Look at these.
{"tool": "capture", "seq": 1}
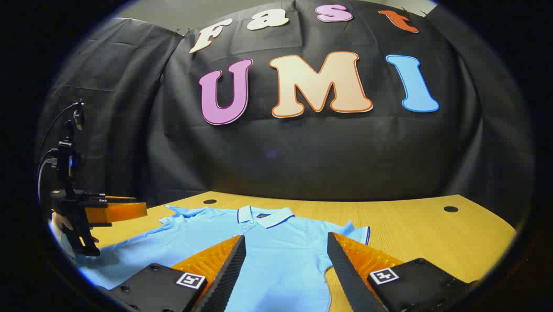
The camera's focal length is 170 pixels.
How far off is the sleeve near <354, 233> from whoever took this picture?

30.5 centimeters

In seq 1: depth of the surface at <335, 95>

54.5 centimeters

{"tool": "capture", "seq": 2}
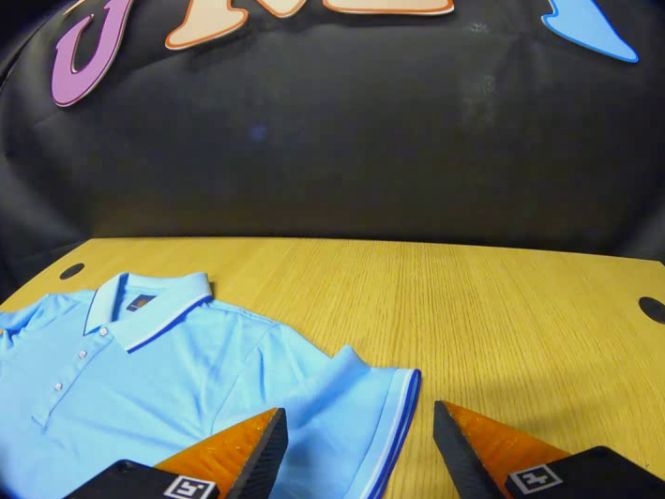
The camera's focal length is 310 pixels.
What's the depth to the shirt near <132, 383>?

18.2 centimeters

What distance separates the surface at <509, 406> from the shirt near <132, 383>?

29.1 centimeters

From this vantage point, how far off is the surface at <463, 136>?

31.9 centimeters

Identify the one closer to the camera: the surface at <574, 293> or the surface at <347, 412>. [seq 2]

The surface at <347, 412>

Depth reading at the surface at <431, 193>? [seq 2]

36.8 centimeters

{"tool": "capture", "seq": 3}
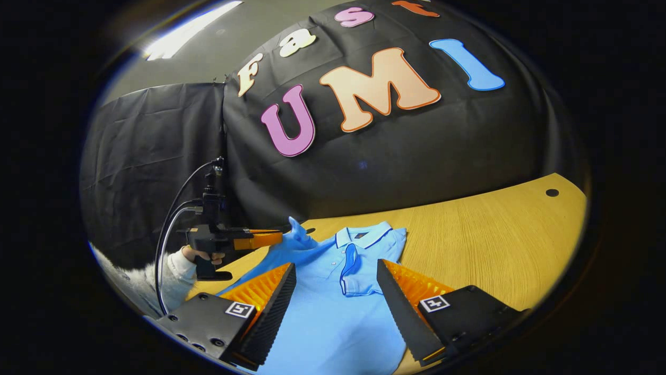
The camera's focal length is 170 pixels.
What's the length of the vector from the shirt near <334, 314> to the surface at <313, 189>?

56.1 centimeters

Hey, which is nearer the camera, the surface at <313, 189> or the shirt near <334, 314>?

The shirt near <334, 314>

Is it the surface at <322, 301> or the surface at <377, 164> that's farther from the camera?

The surface at <377, 164>

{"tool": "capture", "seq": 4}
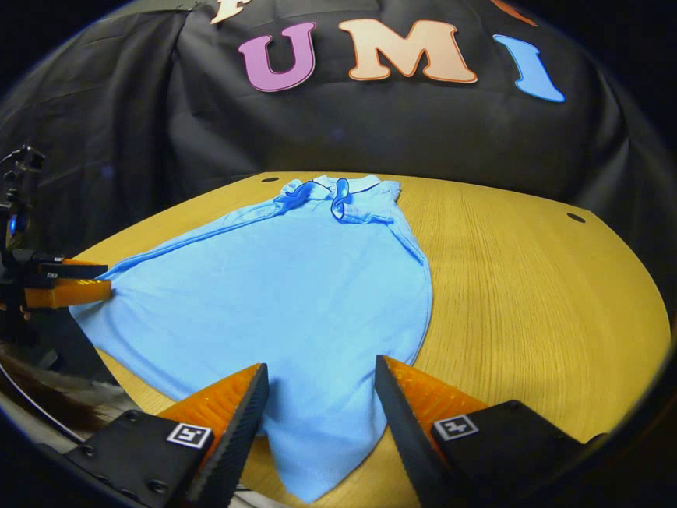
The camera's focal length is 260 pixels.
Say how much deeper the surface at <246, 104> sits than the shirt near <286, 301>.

43.0 centimeters

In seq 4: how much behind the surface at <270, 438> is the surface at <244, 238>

24.7 centimeters

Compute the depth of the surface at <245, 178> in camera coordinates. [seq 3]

86.5 centimeters

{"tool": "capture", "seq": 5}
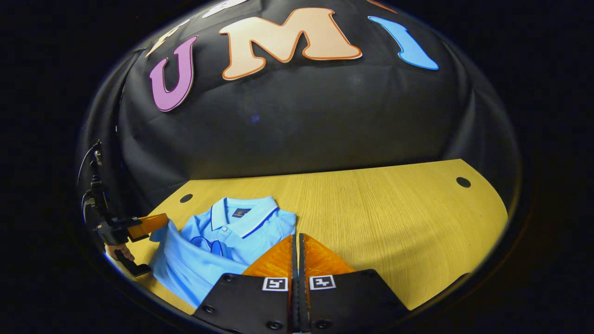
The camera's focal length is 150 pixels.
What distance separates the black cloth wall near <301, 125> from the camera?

36.8 centimeters

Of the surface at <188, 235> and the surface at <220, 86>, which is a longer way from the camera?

The surface at <220, 86>

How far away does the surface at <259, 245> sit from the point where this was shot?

22.3 centimeters

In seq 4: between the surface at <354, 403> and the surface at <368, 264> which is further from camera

The surface at <368, 264>

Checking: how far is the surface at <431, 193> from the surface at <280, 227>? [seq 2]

21.4 centimeters

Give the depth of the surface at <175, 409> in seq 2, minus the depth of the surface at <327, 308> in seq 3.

-4.9 centimeters

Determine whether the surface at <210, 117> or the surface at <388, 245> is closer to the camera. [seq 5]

The surface at <388, 245>

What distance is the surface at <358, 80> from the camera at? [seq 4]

55.5 centimeters

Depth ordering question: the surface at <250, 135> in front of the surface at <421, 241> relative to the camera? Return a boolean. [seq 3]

False

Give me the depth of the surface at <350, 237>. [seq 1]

29.5 centimeters

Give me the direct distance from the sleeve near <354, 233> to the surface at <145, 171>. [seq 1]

100.6 centimeters

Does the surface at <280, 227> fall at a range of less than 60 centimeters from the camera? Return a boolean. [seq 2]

True

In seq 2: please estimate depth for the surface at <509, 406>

15.2 centimeters

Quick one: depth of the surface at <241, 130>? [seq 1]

65.1 centimeters

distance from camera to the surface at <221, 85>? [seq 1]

65.6 centimeters

